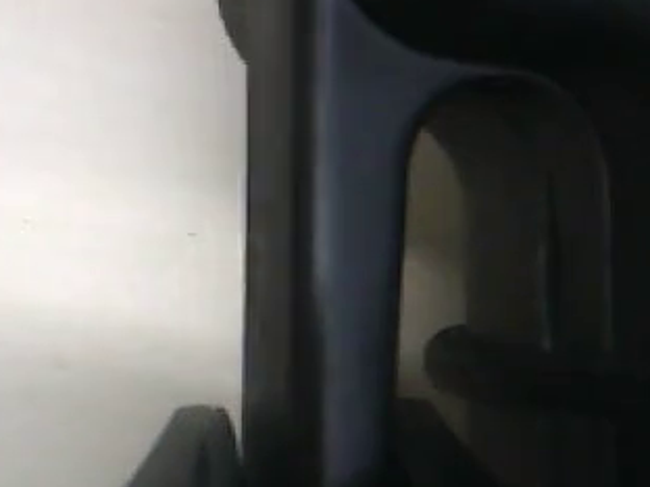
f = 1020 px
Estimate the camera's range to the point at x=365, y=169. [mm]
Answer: Maybe 103 millimeters.
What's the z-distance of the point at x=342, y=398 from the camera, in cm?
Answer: Its depth is about 10.1 centimeters.
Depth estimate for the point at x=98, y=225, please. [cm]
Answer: It's about 20.4 centimeters away.
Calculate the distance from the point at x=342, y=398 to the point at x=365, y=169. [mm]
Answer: roughly 23 millimeters
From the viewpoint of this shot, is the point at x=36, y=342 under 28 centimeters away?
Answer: yes
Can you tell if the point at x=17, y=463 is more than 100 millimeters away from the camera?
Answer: yes
